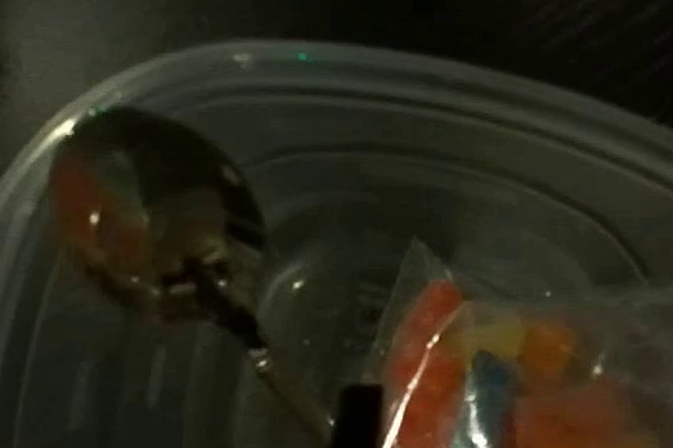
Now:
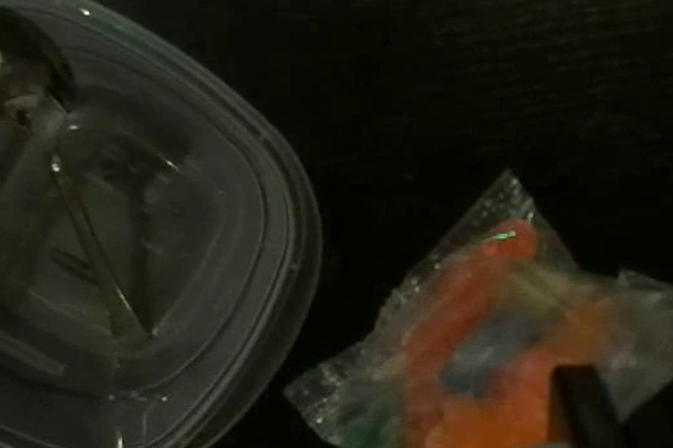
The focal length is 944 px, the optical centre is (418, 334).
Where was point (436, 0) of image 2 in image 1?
out of view
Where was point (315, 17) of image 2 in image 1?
out of view
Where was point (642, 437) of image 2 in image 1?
on the gripper
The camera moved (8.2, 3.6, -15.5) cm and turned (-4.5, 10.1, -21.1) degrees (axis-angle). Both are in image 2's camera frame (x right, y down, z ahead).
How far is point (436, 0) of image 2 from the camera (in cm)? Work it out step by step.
Match in image 1: out of view, so can't triangulate
Depth by eye ≈ 41.0 cm
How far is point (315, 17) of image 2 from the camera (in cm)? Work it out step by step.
Match in image 1: out of view, so can't triangulate
Depth by eye ≈ 40.6 cm
